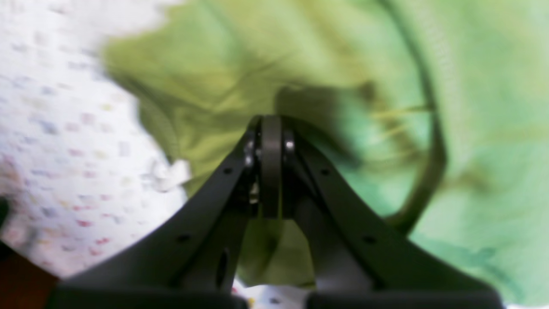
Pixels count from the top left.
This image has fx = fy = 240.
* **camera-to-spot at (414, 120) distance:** 4.5 inches.
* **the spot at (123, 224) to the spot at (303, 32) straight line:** 9.1 inches.
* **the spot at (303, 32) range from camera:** 4.8 inches.
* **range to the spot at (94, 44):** 6.9 inches.
